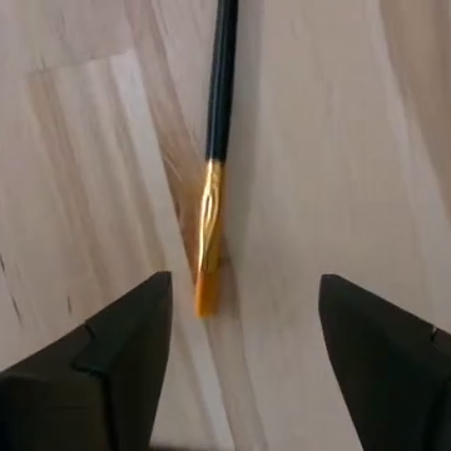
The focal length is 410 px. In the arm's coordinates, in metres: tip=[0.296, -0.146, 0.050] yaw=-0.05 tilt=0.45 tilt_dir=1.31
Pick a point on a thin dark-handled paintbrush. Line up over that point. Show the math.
Thin dark-handled paintbrush: pixel (217, 149)
Spot straight below the gripper: (226, 291)
Gap right in the image: about -0.005 m
Gap up in the image: about 0.051 m
Image right, in the arm's axes = (cos(yaw), sin(yaw)) = (cos(-0.05), sin(-0.05)) = (0.999, -0.050)
Image up, in the arm's axes = (-sin(yaw), cos(yaw)) = (0.050, 0.999)
Move = gap right * image right + gap up * image up = -0.005 * (0.999, -0.050) + 0.051 * (0.050, 0.999) = (-0.002, 0.051) m
Goal = tip + move = (0.296, -0.146) + (-0.002, 0.051) = (0.294, -0.095) m
Distance to move = sqrt((-0.002)^2 + 0.051^2) = 0.051 m
Already lined up (within 0.02 m)? 0.051 >= 0.02, so no
